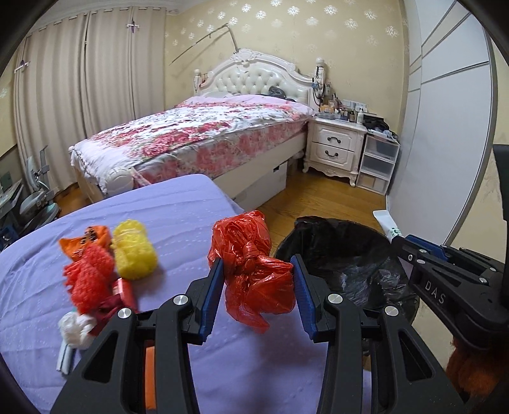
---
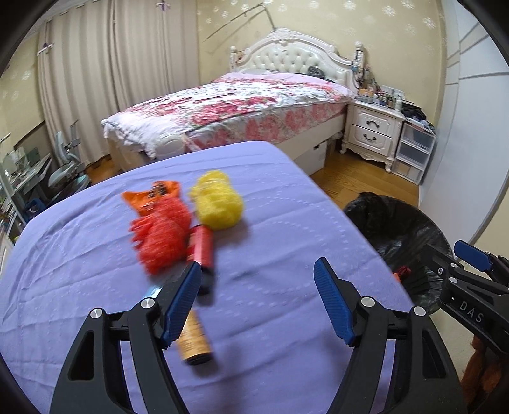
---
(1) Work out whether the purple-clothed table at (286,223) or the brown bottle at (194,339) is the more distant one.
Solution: The purple-clothed table.
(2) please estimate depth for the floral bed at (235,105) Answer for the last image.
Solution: Approximately 0.728 meters.
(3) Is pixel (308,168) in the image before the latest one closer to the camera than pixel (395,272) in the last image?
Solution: No.
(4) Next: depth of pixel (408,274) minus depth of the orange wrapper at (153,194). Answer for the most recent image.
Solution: Approximately 0.087 meters.
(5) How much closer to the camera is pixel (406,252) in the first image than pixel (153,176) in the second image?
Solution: 0.200 meters.
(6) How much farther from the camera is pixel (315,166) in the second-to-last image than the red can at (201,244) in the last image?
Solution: 1.619 meters.
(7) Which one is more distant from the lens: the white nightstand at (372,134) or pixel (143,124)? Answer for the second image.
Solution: The white nightstand at (372,134).
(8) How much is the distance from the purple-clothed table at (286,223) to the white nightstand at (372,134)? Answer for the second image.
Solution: Approximately 1.711 meters.
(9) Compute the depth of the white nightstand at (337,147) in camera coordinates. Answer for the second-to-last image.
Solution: Approximately 1.572 meters.
